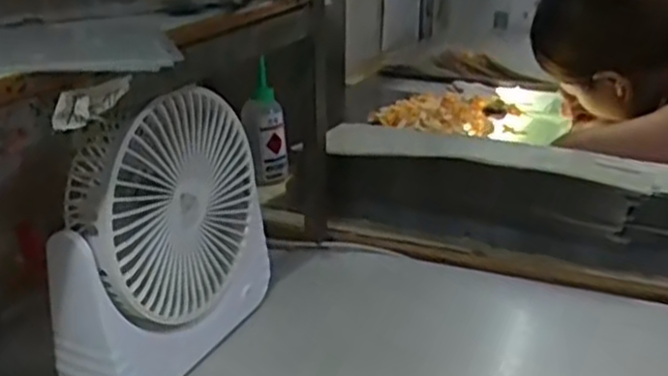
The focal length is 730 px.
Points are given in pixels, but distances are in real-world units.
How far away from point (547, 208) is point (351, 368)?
0.290 metres

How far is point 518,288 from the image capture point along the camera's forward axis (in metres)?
0.650

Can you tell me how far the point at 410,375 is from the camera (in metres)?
0.537

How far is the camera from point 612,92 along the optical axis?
1.066 metres

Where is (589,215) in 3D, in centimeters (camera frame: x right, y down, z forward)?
(24.4, 2.6, 70.4)

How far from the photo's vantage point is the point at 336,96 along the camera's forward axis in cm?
133.4

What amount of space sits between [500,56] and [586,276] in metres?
1.691

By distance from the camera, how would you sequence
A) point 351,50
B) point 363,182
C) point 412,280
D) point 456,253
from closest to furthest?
point 412,280, point 456,253, point 363,182, point 351,50

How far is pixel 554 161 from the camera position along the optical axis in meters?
0.753

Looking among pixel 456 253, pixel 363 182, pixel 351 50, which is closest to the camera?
pixel 456 253

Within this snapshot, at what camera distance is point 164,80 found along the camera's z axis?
1.474 feet

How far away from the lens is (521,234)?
748mm

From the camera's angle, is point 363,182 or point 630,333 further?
point 363,182

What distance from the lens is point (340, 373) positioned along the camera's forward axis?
534 mm

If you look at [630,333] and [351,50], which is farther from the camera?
[351,50]

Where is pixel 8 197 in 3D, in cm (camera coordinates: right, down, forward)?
(-30.1, 0.8, 67.5)

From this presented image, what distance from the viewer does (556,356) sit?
55.0 cm

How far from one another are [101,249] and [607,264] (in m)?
0.482

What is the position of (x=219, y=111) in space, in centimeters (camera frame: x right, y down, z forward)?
(-8.5, -5.6, 54.2)

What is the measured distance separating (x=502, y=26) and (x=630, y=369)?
5.253 feet

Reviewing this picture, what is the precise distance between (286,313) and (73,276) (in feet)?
0.654

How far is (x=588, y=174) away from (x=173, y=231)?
43.8 centimetres

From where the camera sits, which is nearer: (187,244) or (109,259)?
(109,259)
